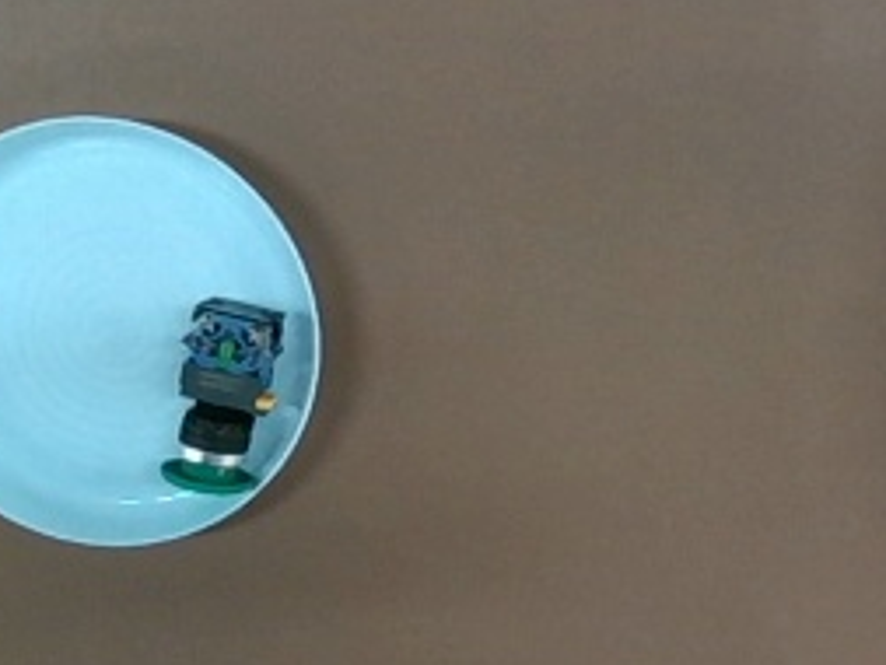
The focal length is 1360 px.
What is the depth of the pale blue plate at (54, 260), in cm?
58.4
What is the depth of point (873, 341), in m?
0.583
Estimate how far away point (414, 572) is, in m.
0.605
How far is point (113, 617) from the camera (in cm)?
61.1
